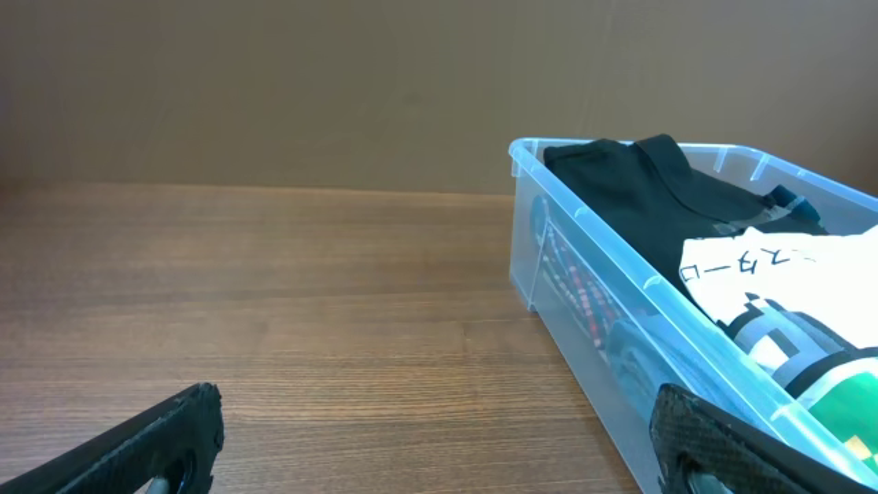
How far do the fingertips need to slide left or right to match up with the black garment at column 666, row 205 in centimeters? A rough figure will do.
Answer: right: 19
From the tips of the fingers, how far forward along the approach axis is the black garment in centimeters? A rough figure will do. Digits only.
Answer: 28
